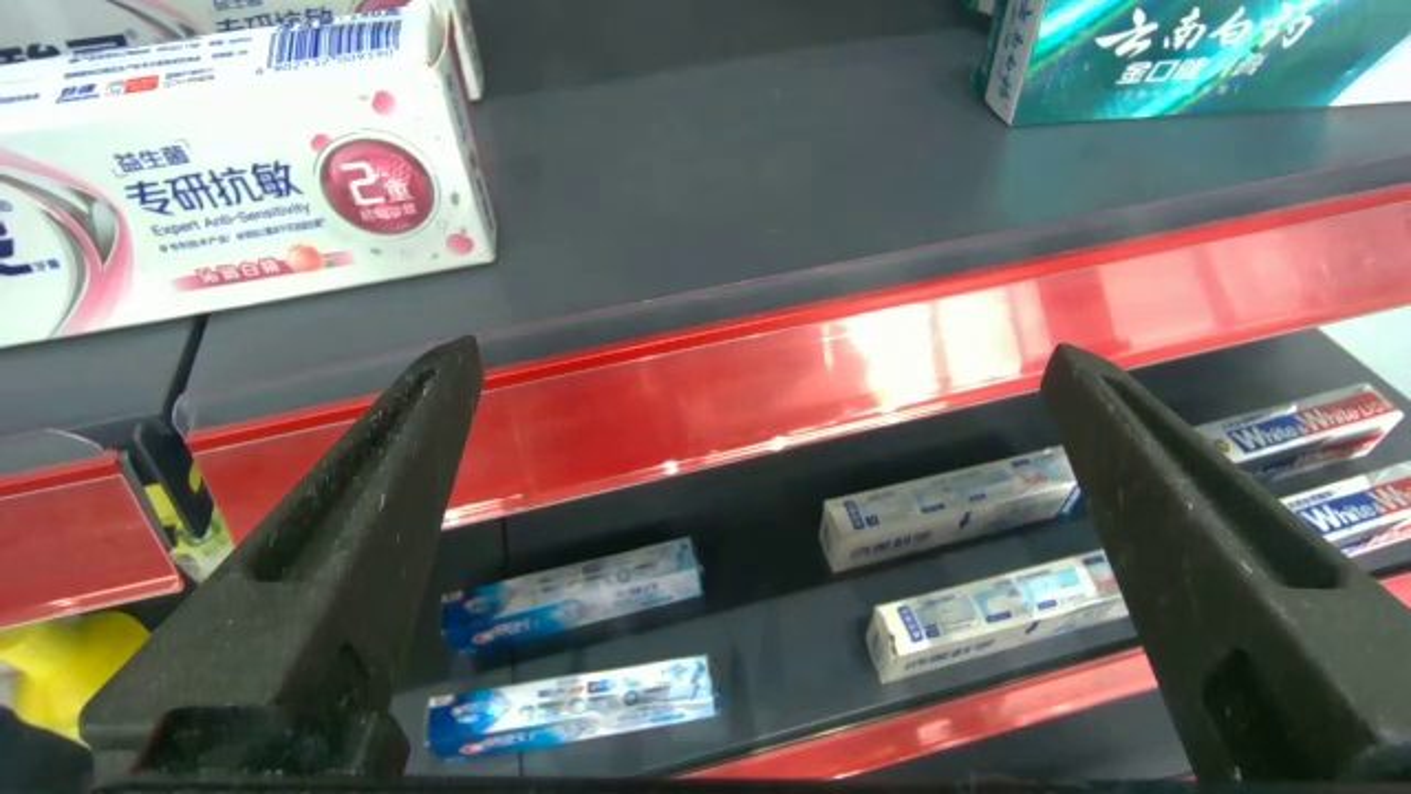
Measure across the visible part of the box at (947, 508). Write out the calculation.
True size ≈ 6.0 cm
Edges: (939, 474), (955, 540)
Size in the image = √((955 − 939)² + (540 − 474)²) = 68 px
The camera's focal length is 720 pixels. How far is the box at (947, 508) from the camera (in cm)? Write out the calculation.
Depth = focal length × true size ÷ size in the image = 720 × 6.0 ÷ 68 = 63.5 cm
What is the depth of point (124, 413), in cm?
18.2
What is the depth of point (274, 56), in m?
0.176
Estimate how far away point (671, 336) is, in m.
0.198
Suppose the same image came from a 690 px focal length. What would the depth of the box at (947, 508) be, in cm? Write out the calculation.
Depth = focal length × true size ÷ size in the image = 690 × 6.0 ÷ 68 = 60.9 cm
